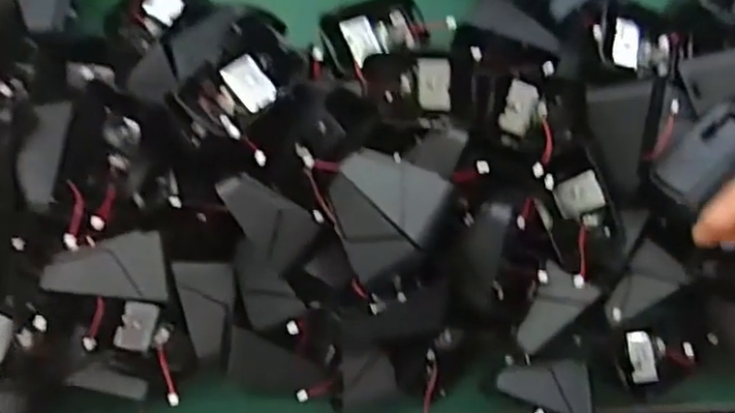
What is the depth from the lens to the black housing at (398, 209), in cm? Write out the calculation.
Edge pixels: (367, 149), (367, 286)
True size across the view ≈ 7.7 cm
Size in pixels = 286 - 149 = 137 px
Focal length ≈ 680 px
Distance from the camera = focal length × true size / size in pixels = 680 × 7.7 / 137 = 38.2 cm
